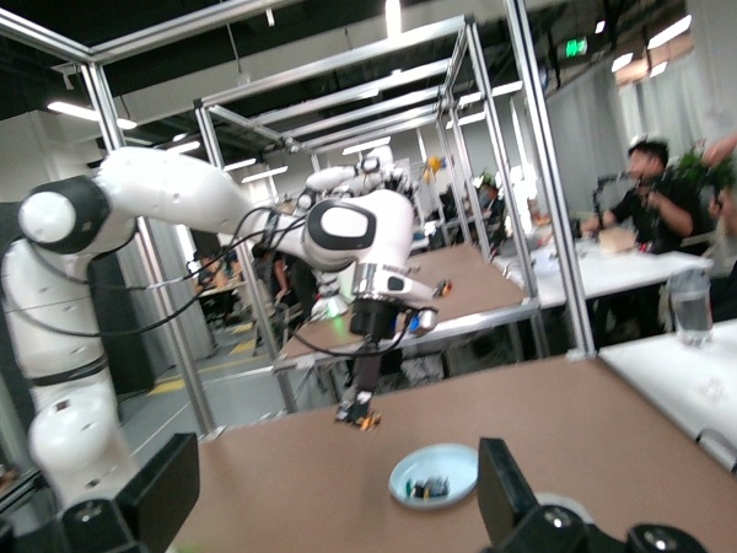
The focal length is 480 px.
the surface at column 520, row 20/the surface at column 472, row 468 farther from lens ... The surface at column 520, row 20.
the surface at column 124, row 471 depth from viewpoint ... 69.5 centimeters.
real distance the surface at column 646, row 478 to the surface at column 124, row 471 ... 82.4 centimeters.
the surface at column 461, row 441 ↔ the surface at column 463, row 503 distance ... 20.5 centimeters.
